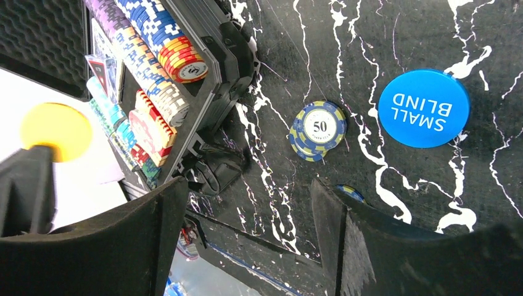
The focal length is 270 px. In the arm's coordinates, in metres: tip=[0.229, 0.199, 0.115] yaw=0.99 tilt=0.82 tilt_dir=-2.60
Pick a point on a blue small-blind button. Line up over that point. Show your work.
Blue small-blind button: pixel (424, 105)
Going straight down, the gripper lands at: (333, 128)
Offset right in the image ≈ 0.054 m
Offset up in the image ≈ 0.032 m
Image right, in the arm's axes = (cos(yaw), sin(yaw)) = (cos(0.99), sin(0.99)) = (0.549, 0.836)
Image up, in the arm's axes = (-sin(yaw), cos(yaw)) = (-0.836, 0.549)
Move = offset right * image right + offset up * image up = 0.054 * (0.549, 0.836) + 0.032 * (-0.836, 0.549) = (0.003, 0.063) m
Goal = tip + move = (0.229, 0.199) + (0.003, 0.063) = (0.232, 0.262) m
Distance to move = sqrt(0.003^2 + 0.063^2) = 0.063 m
Lined up to begin with (within 0.02 m)? 0.063 >= 0.02, so no
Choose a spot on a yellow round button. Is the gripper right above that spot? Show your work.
Yellow round button: pixel (55, 127)
Going straight down, the gripper lands at: (333, 128)
Offset right in the image ≈ -0.165 m
Offset up in the image ≈ -0.003 m
Image right, in the arm's axes = (cos(yaw), sin(yaw)) = (cos(0.99), sin(0.99)) = (0.549, 0.836)
Image up, in the arm's axes = (-sin(yaw), cos(yaw)) = (-0.836, 0.549)
Move = offset right * image right + offset up * image up = -0.165 * (0.549, 0.836) + (-0.003) * (-0.836, 0.549) = (-0.088, -0.140) m
Goal = tip + move = (0.229, 0.199) + (-0.088, -0.140) = (0.141, 0.059) m
Distance to move = sqrt((-0.088)^2 + (-0.140)^2) = 0.165 m
Lined up (within 0.02 m)? 0.165 >= 0.02, so no
